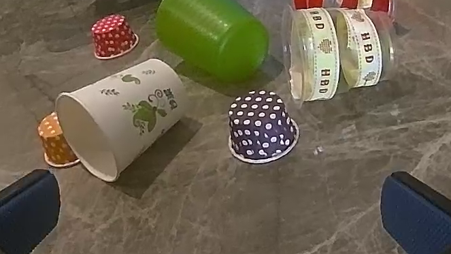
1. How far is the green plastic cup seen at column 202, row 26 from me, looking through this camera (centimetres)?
Approx. 41.1 cm.
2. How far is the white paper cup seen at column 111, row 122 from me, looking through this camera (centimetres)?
Approx. 33.2 cm.
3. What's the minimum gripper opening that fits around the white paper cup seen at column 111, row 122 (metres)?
Approx. 0.060 m.
